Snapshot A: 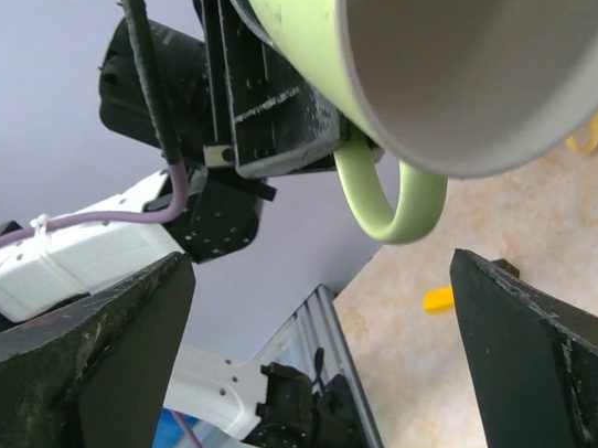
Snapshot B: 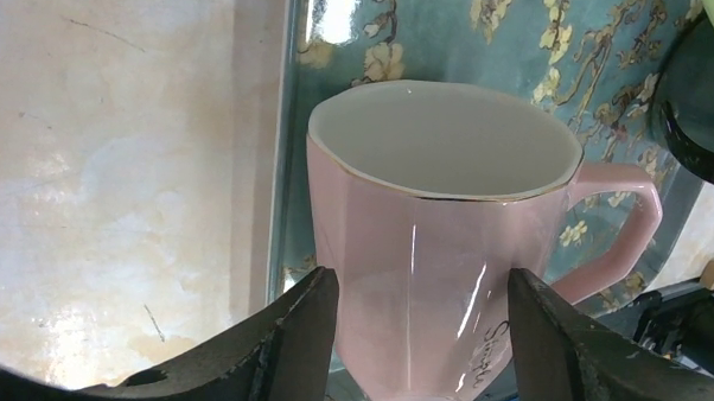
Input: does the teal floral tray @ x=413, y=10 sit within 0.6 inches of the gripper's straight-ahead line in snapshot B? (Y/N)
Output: N
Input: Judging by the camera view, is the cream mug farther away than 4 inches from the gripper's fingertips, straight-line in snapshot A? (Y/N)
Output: N
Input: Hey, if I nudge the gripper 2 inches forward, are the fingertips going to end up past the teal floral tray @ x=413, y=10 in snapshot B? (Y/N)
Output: N
